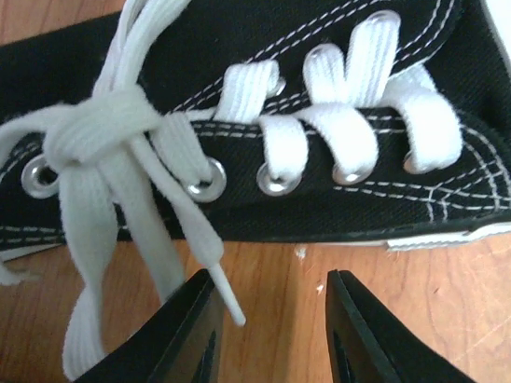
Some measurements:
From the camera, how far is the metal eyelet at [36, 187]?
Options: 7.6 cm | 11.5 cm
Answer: 7.6 cm
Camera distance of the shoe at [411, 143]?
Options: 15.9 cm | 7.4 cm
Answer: 7.4 cm
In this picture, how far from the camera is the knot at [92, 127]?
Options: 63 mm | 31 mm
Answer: 63 mm
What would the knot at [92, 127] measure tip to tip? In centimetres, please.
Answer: 2.0 cm.
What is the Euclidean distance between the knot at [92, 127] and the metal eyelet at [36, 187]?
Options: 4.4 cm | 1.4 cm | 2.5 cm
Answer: 2.5 cm
